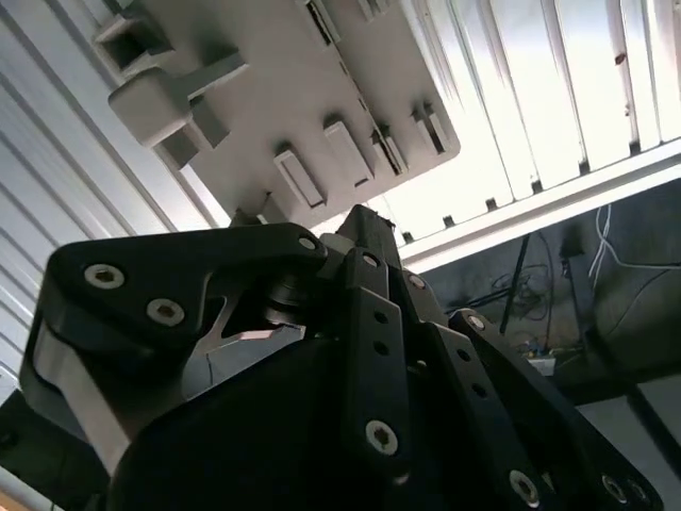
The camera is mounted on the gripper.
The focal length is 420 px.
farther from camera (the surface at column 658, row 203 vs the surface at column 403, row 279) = the surface at column 658, row 203
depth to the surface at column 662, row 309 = 1458 millimetres
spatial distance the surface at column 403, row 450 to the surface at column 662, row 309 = 1797 millimetres
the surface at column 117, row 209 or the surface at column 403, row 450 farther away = the surface at column 117, row 209
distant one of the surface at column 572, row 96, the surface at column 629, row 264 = the surface at column 629, row 264
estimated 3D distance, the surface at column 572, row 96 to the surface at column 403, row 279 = 285 millimetres
